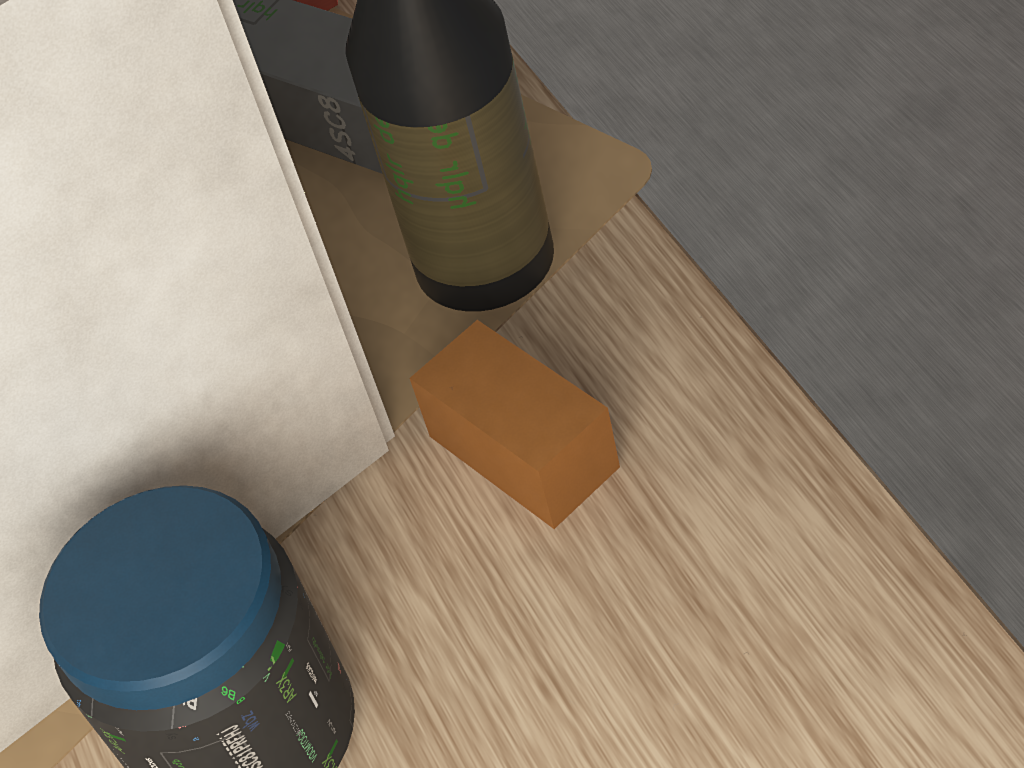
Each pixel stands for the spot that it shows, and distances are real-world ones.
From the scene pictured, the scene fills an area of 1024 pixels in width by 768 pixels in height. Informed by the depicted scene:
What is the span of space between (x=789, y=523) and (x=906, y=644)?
2.34 inches

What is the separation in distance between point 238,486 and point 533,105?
238 mm

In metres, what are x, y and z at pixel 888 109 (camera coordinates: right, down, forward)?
(0.346, -0.252, 1.557)

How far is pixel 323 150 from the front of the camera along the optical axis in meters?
0.729

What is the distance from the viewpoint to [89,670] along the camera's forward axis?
472 mm

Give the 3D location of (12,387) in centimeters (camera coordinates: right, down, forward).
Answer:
(-14.4, 0.1, 48.9)

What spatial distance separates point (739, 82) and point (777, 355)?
33.9 centimetres

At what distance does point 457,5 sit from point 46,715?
0.278 m

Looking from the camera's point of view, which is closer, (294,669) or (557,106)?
(294,669)

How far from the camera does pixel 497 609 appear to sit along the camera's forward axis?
0.575 meters

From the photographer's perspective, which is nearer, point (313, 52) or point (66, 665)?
point (66, 665)

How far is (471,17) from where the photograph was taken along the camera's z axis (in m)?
0.570

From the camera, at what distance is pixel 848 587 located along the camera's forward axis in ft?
1.828

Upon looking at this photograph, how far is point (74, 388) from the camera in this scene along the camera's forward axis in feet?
1.657

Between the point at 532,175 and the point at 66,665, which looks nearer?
the point at 66,665

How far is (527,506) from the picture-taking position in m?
0.596

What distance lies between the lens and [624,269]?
26.04 inches

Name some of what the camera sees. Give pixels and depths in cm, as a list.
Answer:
- block (516, 423): 57.8 cm
